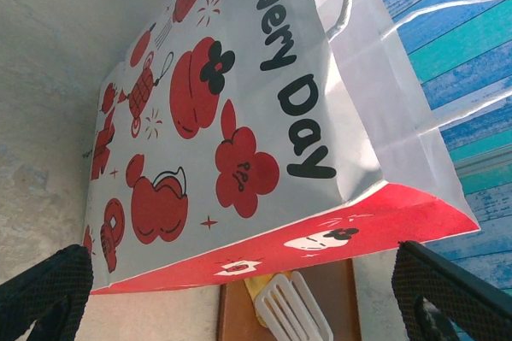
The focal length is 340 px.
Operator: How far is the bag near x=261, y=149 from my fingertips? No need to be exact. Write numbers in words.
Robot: Six centimetres.
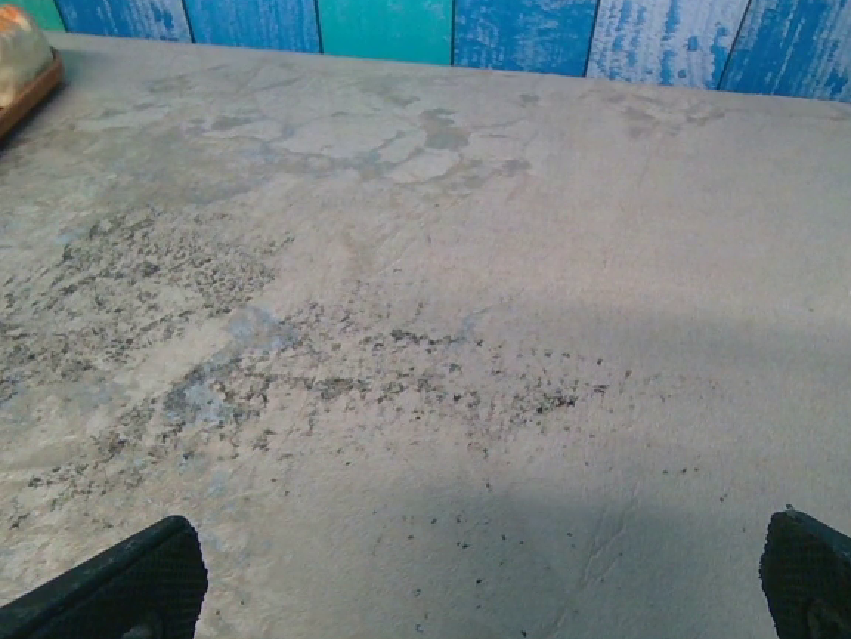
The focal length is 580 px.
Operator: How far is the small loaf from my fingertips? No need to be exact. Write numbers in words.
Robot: Thirty-nine centimetres.
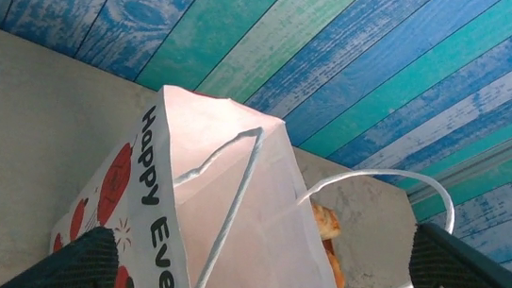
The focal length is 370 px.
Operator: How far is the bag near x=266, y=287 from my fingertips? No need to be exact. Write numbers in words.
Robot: Twenty-four centimetres.
